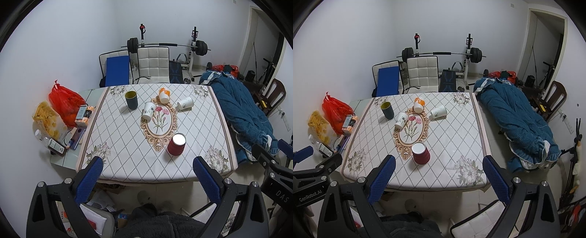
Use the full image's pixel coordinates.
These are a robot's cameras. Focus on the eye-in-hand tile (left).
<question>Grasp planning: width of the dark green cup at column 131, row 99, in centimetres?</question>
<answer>Around 6.7cm across.</answer>
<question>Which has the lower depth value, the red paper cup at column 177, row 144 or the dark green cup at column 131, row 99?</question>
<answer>The red paper cup sits closer.</answer>
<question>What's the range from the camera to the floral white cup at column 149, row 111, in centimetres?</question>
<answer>Looks like 62.6cm.</answer>
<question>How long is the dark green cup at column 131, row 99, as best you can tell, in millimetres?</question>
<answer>That's around 120mm.</answer>
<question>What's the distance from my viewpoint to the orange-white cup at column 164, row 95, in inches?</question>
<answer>Approximately 26.8in.</answer>
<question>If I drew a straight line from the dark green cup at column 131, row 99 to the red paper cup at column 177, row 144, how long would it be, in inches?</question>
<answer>Somewhere around 14.2in.</answer>
